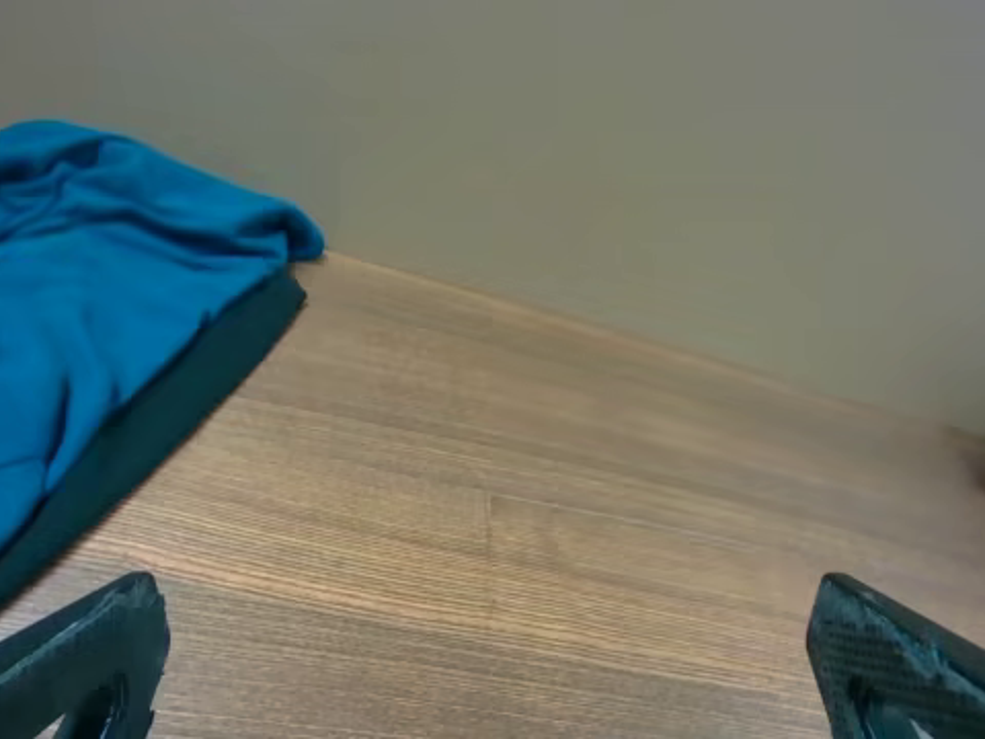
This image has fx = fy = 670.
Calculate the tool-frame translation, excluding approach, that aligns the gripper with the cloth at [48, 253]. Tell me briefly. Move 269 millimetres to the left and 40 millimetres down.
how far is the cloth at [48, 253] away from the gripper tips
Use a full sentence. The distance from the fingertips to the cloth at [48, 253] is 418 millimetres.
